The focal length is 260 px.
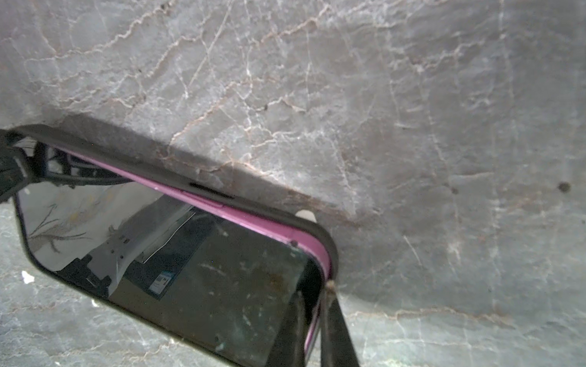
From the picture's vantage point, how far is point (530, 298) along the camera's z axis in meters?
0.09

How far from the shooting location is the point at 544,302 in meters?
0.09

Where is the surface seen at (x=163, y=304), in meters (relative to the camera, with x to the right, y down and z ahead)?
(-0.058, 0.050, 0.129)

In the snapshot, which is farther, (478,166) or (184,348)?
(184,348)

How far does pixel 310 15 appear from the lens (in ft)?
0.26

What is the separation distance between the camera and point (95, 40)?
106mm

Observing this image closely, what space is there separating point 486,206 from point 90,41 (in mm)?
158

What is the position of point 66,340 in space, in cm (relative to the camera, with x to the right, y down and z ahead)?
(-13.6, 8.7, 17.9)

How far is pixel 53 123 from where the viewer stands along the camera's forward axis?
0.13m

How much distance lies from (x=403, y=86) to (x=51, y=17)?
0.466ft

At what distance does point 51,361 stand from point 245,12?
0.24m

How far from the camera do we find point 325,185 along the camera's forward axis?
95 millimetres

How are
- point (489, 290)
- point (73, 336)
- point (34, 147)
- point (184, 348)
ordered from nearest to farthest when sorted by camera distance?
point (489, 290)
point (34, 147)
point (184, 348)
point (73, 336)

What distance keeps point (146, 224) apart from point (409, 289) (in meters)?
0.11

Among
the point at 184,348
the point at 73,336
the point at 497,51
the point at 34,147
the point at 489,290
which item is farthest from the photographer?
the point at 73,336

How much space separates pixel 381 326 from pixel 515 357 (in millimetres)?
46

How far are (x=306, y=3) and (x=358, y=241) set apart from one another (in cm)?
7.9

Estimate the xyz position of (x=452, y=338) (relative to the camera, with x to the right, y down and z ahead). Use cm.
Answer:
(6.0, 5.3, 9.9)

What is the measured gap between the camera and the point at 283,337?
7.5cm

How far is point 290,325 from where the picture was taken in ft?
0.26

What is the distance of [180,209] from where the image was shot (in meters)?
0.11

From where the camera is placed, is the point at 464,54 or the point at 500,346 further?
the point at 500,346

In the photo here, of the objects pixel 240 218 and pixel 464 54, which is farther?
pixel 240 218
